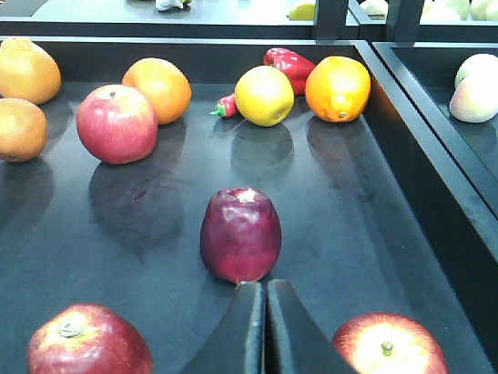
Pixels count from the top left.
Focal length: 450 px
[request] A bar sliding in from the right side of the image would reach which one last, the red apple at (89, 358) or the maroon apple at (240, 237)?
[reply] The red apple
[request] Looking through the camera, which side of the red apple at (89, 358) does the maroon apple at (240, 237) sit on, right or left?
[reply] Right
